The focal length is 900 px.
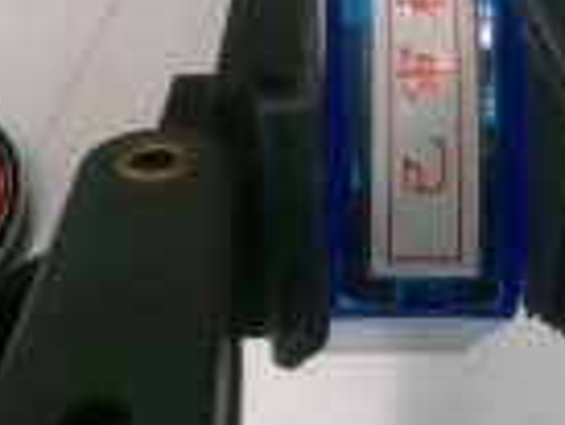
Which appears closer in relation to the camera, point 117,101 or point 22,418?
point 22,418

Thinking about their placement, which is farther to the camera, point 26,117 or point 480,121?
point 26,117

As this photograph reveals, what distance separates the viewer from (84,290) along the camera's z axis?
67 mm

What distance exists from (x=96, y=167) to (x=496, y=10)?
50 millimetres

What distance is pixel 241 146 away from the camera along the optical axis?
8.9cm

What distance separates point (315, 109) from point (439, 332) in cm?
3.6

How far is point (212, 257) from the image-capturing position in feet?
0.229

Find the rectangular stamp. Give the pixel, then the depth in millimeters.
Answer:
(422, 125), 100 millimeters

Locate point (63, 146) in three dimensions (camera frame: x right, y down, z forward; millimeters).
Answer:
(-65, -20, 272)

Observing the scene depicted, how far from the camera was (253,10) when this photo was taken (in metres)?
0.102

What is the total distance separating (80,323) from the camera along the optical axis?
0.209 feet

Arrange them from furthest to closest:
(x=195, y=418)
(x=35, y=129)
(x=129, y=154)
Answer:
(x=35, y=129) → (x=129, y=154) → (x=195, y=418)

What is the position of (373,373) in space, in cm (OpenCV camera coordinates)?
(2.5, 4.3, 24.8)

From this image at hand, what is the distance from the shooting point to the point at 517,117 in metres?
0.100

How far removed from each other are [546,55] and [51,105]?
210 millimetres

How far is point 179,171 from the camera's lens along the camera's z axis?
0.080m

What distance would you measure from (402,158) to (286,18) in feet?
0.067

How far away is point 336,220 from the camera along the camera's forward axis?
0.101 metres
